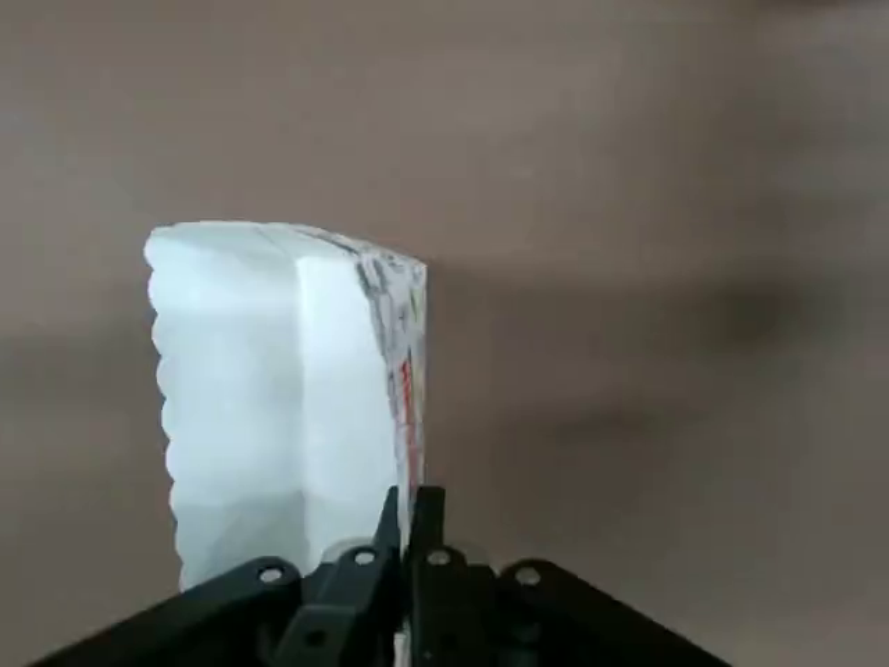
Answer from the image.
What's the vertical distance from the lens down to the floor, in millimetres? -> approx. 214 millimetres
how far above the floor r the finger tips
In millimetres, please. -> approx. 69 millimetres
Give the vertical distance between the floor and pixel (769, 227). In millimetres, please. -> approx. 0 millimetres
